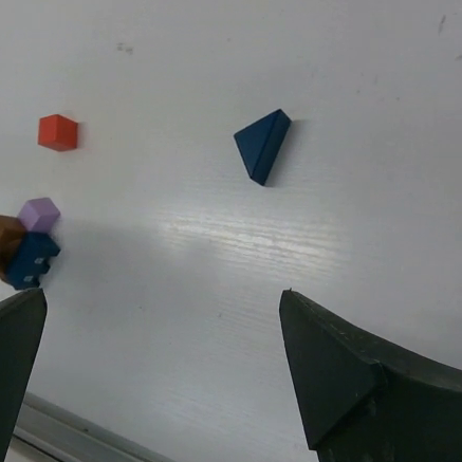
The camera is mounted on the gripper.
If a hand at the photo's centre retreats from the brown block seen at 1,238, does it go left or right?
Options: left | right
right

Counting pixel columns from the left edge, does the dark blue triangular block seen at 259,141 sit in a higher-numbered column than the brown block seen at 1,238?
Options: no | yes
yes

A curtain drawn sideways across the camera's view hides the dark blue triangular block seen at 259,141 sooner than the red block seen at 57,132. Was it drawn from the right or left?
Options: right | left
right

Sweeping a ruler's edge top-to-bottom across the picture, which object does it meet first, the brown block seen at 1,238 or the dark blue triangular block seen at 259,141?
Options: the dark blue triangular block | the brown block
the dark blue triangular block

